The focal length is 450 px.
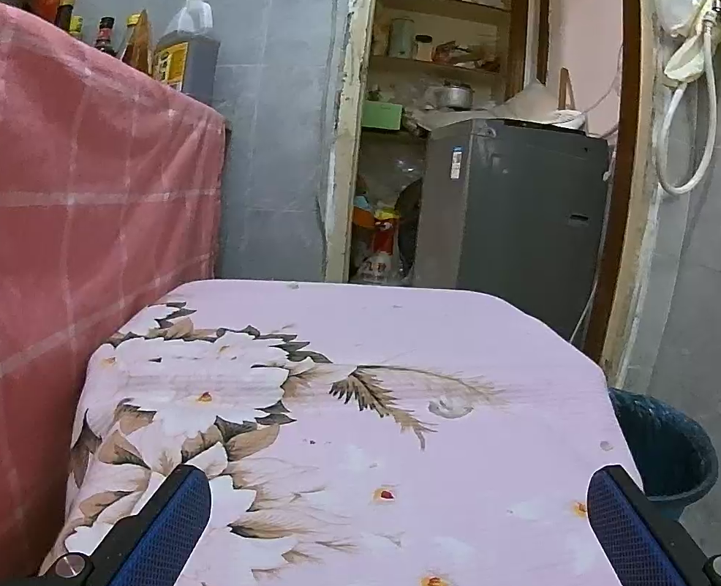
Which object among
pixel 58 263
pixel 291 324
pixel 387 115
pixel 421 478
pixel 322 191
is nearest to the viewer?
pixel 421 478

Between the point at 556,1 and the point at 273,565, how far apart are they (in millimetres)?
2256

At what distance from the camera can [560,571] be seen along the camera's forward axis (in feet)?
0.488

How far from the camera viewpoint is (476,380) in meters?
0.325

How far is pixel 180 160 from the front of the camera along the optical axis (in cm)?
54.1

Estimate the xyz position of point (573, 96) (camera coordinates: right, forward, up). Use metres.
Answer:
(0.827, 1.531, 0.809)

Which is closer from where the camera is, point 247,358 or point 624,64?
point 247,358

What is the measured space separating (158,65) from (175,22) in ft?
0.288

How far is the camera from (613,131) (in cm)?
122.9

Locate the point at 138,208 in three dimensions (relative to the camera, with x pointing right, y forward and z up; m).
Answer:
(-0.237, 0.433, 0.095)

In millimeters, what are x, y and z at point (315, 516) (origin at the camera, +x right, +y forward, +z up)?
(-22, 184, -99)

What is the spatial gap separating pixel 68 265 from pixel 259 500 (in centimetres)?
25.3

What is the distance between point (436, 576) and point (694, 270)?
104.2 centimetres

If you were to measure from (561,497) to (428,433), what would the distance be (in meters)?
0.091

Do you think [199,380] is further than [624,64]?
No

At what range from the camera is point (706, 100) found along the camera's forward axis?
75.2 centimetres

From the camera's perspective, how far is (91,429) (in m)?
0.253

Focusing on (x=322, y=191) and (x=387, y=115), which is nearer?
(x=322, y=191)

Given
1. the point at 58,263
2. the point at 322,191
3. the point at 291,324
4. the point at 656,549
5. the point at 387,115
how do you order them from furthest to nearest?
the point at 387,115 → the point at 322,191 → the point at 291,324 → the point at 58,263 → the point at 656,549

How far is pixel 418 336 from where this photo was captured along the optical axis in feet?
1.380

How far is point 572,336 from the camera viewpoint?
132.0cm

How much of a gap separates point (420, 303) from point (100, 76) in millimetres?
434

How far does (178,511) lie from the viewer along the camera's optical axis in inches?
3.52
